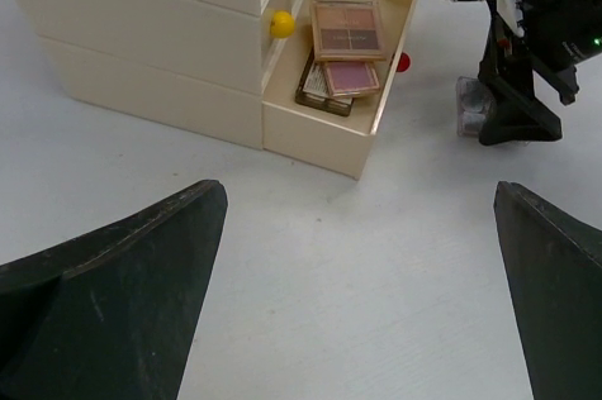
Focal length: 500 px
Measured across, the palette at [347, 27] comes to 64 millimeters.
